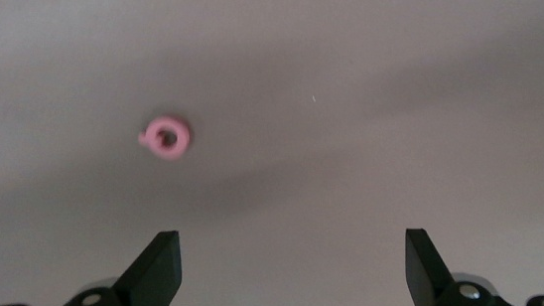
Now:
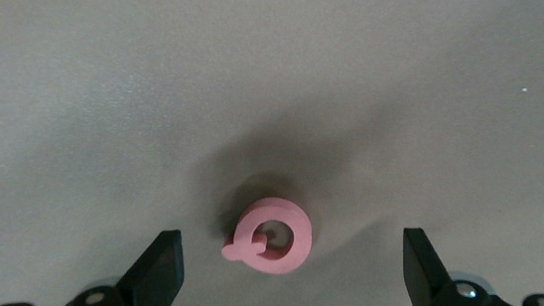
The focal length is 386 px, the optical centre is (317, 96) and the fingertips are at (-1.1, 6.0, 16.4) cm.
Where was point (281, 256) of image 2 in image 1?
[169, 149]
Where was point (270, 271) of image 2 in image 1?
[162, 155]
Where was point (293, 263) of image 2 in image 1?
[174, 154]
